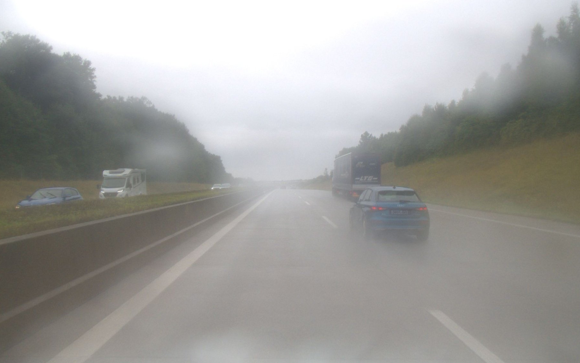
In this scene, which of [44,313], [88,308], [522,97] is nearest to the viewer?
[44,313]

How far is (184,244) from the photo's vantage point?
12397 mm

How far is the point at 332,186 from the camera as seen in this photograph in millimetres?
43619

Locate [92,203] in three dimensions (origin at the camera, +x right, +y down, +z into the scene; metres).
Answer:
(-5.36, 0.56, 14.10)

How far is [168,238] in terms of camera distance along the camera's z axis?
11402mm

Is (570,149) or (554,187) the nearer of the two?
(554,187)

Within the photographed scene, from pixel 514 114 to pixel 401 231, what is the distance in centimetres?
5478

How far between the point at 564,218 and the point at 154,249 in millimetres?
18861

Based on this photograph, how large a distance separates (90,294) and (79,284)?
0.21m

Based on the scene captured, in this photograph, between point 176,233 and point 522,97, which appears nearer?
point 176,233

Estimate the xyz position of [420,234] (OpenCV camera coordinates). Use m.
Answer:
(3.02, 1.17, 12.00)

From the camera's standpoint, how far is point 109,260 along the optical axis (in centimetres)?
766

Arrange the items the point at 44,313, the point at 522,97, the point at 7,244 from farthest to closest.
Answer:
the point at 522,97 > the point at 44,313 > the point at 7,244

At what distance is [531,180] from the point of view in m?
36.6

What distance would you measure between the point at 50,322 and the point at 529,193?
35.0 metres

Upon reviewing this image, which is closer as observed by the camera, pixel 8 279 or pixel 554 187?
pixel 8 279

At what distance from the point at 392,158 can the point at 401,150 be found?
0.92 meters

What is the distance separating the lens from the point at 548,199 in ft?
102

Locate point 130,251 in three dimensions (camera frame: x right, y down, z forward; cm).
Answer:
(-271, 113, 884)

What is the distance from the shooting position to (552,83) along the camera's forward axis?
53.4 metres

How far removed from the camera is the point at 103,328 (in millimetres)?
5418

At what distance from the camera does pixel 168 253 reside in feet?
35.8

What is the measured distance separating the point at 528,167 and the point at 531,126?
47.4ft
